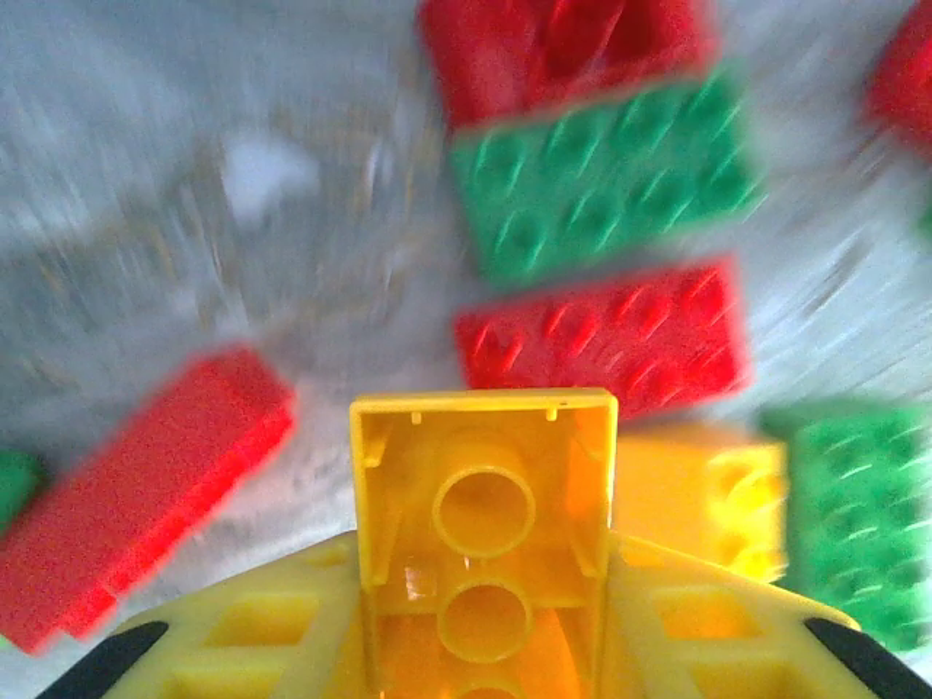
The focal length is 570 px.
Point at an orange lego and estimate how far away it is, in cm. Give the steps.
Pixel: (484, 487)
Endpoints: (358, 543), (607, 543)
Apparent size = 607 - 358 = 249 px
True size: about 3.2 cm
Distance = focal length * true size / apparent size = 570 * 3.2 / 249 = 7.3 cm
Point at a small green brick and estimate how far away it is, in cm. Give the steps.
Pixel: (593, 182)
Endpoints: (466, 217), (742, 139)
Apparent size = sqrt((742 - 466)^2 + (217 - 139)^2) = 287 px
True size: about 6.1 cm
Distance = focal length * true size / apparent size = 570 * 6.1 / 287 = 12.1 cm
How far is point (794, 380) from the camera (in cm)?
15.2
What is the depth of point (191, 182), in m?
0.130
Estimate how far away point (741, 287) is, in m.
0.148
